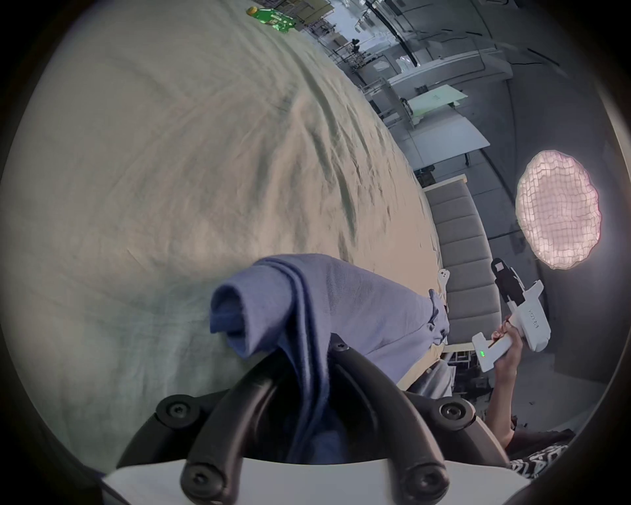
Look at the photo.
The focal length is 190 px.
In the actual world, the surface at (168, 234) is how far from the surface at (471, 184)? Approximately 959.5 cm.
Can you tell how far the surface at (462, 151) is from the camera? Approximately 197.8 cm.
Camera distance of the surface at (173, 200)? Approximately 7.7 cm.
Let me know the depth of the surface at (319, 378). Approximately 7.2 cm.
What distance separates the surface at (460, 205) from the camera? Approximately 102.3 cm.
